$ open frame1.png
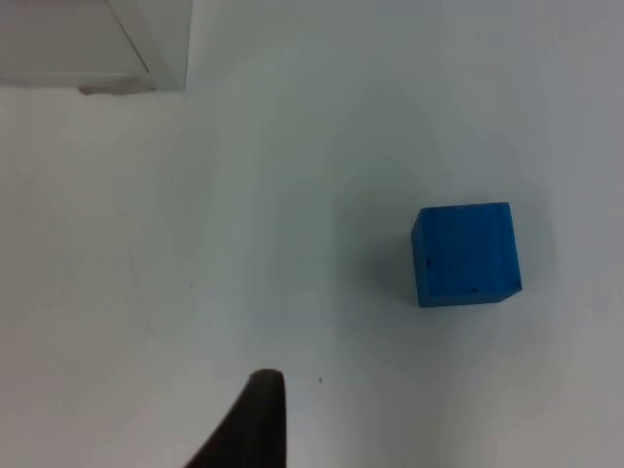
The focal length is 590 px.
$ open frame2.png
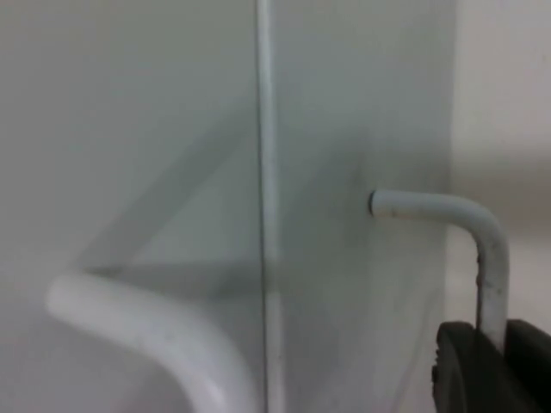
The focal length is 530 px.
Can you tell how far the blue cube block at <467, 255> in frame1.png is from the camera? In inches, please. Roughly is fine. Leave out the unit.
13
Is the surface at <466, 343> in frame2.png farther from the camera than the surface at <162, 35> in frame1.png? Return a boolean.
False
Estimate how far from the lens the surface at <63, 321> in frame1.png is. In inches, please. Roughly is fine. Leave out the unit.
15
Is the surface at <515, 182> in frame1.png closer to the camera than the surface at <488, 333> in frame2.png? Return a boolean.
False
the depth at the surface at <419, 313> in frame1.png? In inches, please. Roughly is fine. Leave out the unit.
14
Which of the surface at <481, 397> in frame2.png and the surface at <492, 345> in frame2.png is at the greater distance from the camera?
surface at <492, 345> in frame2.png
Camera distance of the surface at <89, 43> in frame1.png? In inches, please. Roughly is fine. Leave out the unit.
14
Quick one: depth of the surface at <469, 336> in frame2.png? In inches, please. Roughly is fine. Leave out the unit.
4
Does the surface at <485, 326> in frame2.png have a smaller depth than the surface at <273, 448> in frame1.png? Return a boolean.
False
